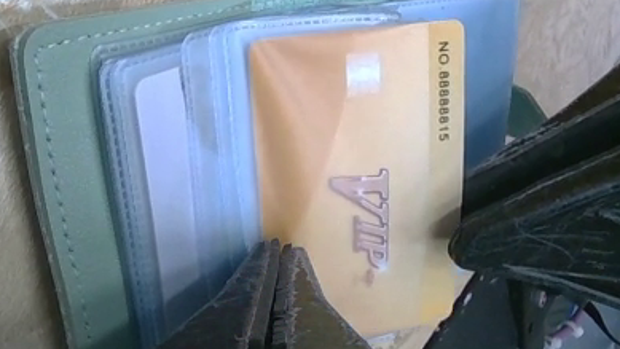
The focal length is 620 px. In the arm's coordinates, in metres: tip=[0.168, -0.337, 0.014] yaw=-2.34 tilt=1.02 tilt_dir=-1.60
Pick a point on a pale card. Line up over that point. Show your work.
Pale card: pixel (161, 184)
Spot straight below the gripper: (239, 246)
Error right in the picture ~ -0.031 m
Error up in the picture ~ 0.025 m
Picture right, in the arm's axes = (cos(yaw), sin(yaw)) = (cos(-2.34), sin(-2.34)) = (-0.696, -0.718)
Picture up, in the arm's axes = (-sin(yaw), cos(yaw)) = (0.718, -0.696)
Move = error right * picture right + error up * picture up = -0.031 * (-0.696, -0.718) + 0.025 * (0.718, -0.696) = (0.040, 0.005) m
New position = tip + move = (0.168, -0.337) + (0.040, 0.005) = (0.208, -0.332) m
Length of the move = sqrt(0.040**2 + 0.005**2) = 0.040 m
Lined up already (within 0.02 m)? 0.040 >= 0.02, so no
